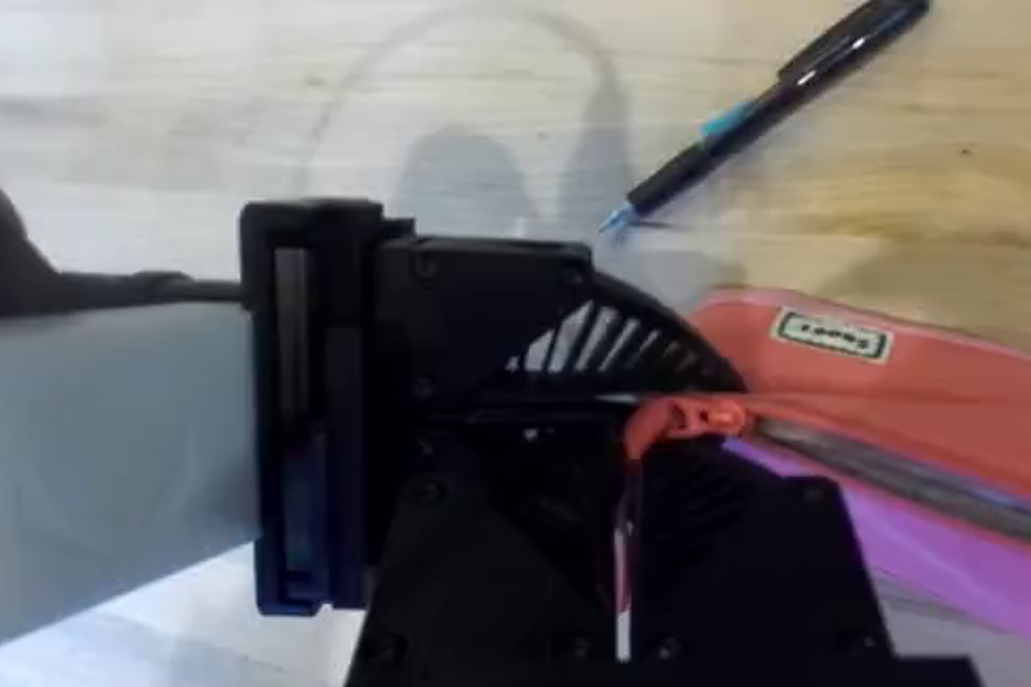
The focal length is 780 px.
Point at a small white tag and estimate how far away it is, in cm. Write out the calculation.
Pixel: (849, 339)
Edges: (776, 321), (889, 349)
Apparent span = √((889 - 776)² + (349 - 321)²) = 116 px
Physical span ≈ 3.6 cm
Depth = focal length × physical span / apparent span = 780 × 3.6 / 116 = 24.2 cm
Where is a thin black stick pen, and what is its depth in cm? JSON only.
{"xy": [868, 30], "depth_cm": 27.9}
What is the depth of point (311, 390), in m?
0.18
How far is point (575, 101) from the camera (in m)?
0.32
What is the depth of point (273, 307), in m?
0.17
